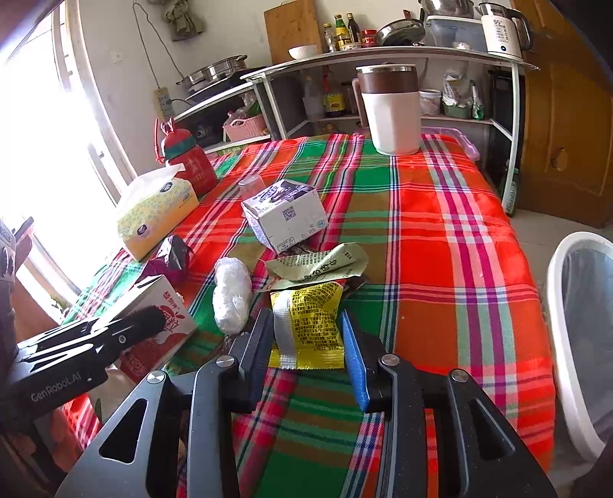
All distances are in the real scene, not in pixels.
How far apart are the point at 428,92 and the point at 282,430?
127.8 cm

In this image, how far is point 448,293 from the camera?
139mm

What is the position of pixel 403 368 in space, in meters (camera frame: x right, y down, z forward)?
(0.035, 0.039, 0.072)

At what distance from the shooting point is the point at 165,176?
29.8cm

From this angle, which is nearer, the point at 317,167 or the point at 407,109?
the point at 407,109

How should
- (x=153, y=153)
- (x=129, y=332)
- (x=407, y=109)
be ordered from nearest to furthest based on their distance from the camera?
(x=129, y=332) → (x=407, y=109) → (x=153, y=153)

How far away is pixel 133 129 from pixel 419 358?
1474 millimetres

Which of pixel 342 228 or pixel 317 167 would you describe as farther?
pixel 317 167

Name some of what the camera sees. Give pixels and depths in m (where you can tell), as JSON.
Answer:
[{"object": "white trash bin", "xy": [575, 336]}, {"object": "yellow snack wrapper", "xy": [308, 321], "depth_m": 0.117}, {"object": "crumpled clear plastic bag", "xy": [230, 295]}, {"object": "purple-and-white carton", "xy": [283, 215], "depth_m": 0.175}, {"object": "green wrapper", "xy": [321, 264], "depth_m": 0.153}]

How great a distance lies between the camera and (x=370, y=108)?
27.2cm

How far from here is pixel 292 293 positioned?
125 mm

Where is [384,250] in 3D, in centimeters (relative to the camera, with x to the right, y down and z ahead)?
(6.3, -0.6, 18.0)

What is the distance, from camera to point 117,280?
26.0cm

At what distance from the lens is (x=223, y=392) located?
0.207 ft

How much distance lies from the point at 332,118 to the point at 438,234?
1.13 meters

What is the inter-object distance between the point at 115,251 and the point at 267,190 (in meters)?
0.33

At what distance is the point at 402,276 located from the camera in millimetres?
159

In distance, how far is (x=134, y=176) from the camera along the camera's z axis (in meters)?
1.00
